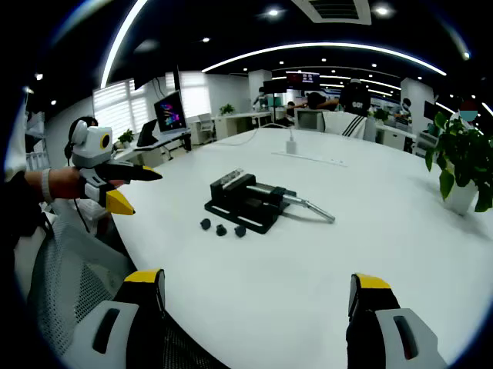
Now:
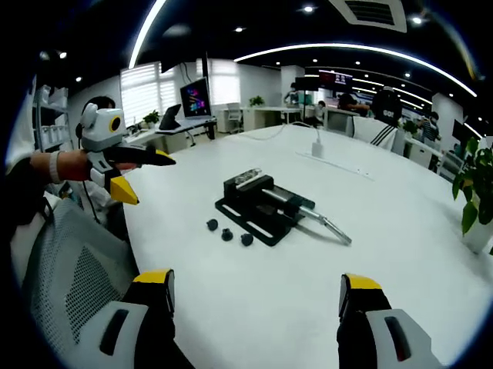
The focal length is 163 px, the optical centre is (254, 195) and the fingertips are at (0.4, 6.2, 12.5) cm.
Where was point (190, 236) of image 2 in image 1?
[185, 237]
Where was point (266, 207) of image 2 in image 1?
[252, 200]
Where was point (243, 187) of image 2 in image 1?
[229, 187]
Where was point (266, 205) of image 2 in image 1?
[252, 199]
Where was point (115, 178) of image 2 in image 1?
[111, 192]
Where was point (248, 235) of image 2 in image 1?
[240, 227]
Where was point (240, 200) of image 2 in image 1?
[227, 198]
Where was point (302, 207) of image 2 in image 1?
[285, 195]
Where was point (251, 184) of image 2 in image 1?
[236, 183]
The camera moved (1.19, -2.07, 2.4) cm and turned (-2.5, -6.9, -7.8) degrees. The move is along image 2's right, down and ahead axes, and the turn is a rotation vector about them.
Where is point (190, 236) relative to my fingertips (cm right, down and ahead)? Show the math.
Match in image 1: (185, 237)
Lens distortion: small
Without the rotation = (185, 237) rotated by (2.5, 6.9, 7.8) degrees = (203, 220)
Disparity in y = 220 - 236 = -16 px
Pixels from centre = 220 - 195 = 25 px
Depth = (focal length * move down - pixels from centre * move ahead) / disparity = (163 * (-2.07) - 25 * 2.4) / (-16) = (-337.41 - 60) / (-16) = -397.41 / (-16) = 24.8 cm
Right of the camera ~ -10.4 cm
Down from the camera ~ 6.7 cm
From the fingertips = (right, down, depth) - fingertips = (-10.4, 6.7, 24.8) - (0.4, 6.2, 12.5) = (-10.8, 0.5, 12.3) cm
Between the fingers? no
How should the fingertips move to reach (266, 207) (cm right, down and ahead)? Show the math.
Match in image 1: (252, 200)
Lens distortion: small
Without the rotation = (252, 200) rotated by (2.5, 6.9, 7.8) degrees = (271, 194)
Disparity in y = 194 - 207 = -13 px
Pixels from centre = 194 - 195 = -1 px
Depth = (focal length * move down - pixels from centre * move ahead) / disparity = (163 * (-2.07) - (-1) * 2.4) / (-13) = (-337.41 - (-2.4)) / (-13) = -335.01 / (-13) = 25.8 cm
Right of the camera = (x - centre x) * depth / focal length = (266 - 254) * 25.8 / 163 = 1.9 cm
Down from the camera = (y - centre y) * depth / focal length = (207 - 195) * 25.8 / 163 = 1.9 cm
From the fingertips = (right, down, depth) - fingertips = (1.9, 1.9, 25.8) - (0.4, 6.2, 12.5) = (1.5, -4.3, 13.3) cm
Between the fingers? no
